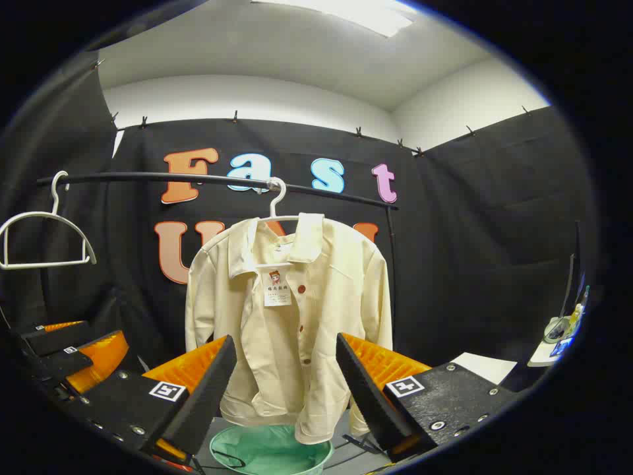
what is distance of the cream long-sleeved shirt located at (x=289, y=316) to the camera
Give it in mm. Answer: 403 millimetres.
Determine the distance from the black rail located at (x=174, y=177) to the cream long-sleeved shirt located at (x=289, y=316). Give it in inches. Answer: 15.1 inches.
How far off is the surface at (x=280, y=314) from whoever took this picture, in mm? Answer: 404 millimetres.
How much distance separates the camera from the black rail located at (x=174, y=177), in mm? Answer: 307 millimetres.
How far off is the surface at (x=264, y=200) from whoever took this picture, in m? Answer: 0.979 metres.
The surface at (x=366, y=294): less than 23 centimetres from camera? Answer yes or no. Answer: No.
